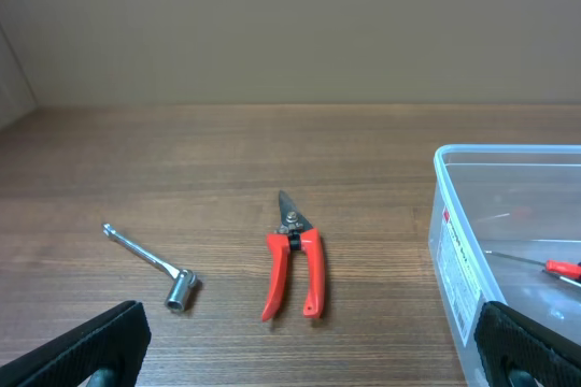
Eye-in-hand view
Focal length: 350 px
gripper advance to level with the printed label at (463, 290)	9 cm
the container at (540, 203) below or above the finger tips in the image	above
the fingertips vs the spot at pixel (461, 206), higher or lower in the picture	lower
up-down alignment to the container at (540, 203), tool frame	down: 7 cm
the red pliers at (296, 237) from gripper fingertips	24 cm
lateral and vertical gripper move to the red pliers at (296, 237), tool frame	left: 2 cm / down: 11 cm
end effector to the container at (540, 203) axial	20 cm
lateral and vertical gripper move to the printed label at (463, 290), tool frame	right: 9 cm / down: 7 cm
